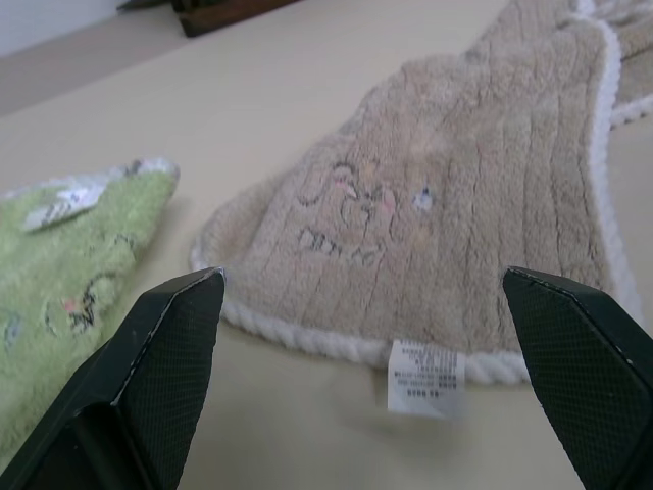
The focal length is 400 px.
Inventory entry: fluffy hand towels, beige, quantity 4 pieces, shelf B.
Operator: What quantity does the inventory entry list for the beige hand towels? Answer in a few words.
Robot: 4 pieces
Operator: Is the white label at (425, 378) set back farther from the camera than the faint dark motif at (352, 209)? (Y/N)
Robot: N
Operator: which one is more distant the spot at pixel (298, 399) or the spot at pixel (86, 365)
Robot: The spot at pixel (298, 399)
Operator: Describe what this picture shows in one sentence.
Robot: Two dark gripper fingers reach over a pale surface where a beige fluffy cloth with white edging and a green fluffy cloth are lying.
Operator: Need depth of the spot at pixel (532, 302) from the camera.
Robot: 0.088 metres
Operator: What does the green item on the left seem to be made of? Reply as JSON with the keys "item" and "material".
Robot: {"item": "green cloth", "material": "soft, fluffy fabric"}
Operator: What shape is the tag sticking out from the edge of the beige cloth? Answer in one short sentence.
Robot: It is roughly rectangular.
